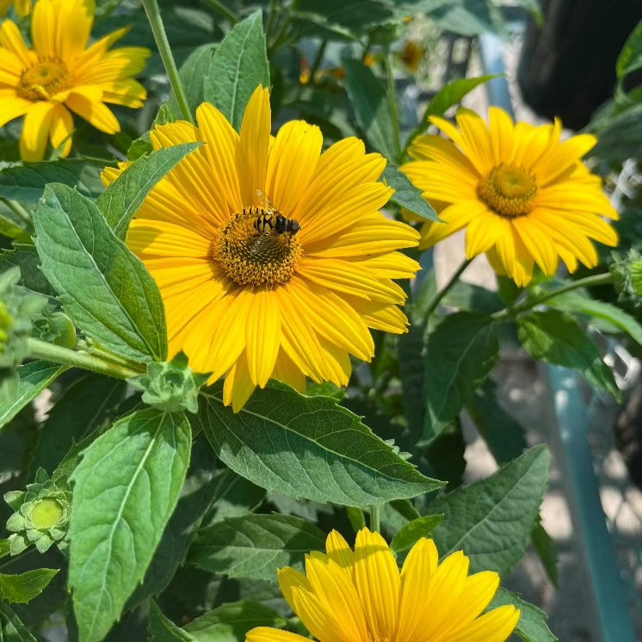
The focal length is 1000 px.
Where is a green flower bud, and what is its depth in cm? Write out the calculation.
Location: (39, 515)
Edges: (16, 554), (52, 480)
Size in the image = sqrt((52 - 16)**2 + (554 - 480)**2) = 82 px
Actual size ~ 1.8 cm
Depth = focal length * actual size / size in the image = 1000 * 1.8 / 82 = 22.0 cm
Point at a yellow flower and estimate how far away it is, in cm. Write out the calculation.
Location: (263, 255)
Edges: (196, 110), (346, 381)
Size in the image = sqrt((346 - 196)**2 + (381 - 110)**2) = 310 px
Actual size ~ 7.3 cm
Depth = focal length * actual size / size in the image = 1000 * 7.3 / 310 = 23.5 cm
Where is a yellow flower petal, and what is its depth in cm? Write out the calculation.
Location: (254, 146)
Edges: (250, 204), (260, 86)
Size in the image = sqrt((260 - 250)**2 + (204 - 86)**2) = 118 px
Actual size ~ 2.8 cm
Depth = focal length * actual size / size in the image = 1000 * 2.8 / 118 = 23.7 cm
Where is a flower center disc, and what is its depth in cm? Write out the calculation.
Location: (256, 250)
Edges: (219, 235), (294, 268)
Size in the image = sqrt((294 - 219)**2 + (268 - 235)**2) = 82 px
Actual size ~ 2.0 cm
Depth = focal length * actual size / size in the image = 1000 * 2.0 / 82 = 24.4 cm
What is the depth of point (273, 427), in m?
0.225
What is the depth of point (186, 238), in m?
0.242
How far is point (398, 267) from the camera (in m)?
0.234
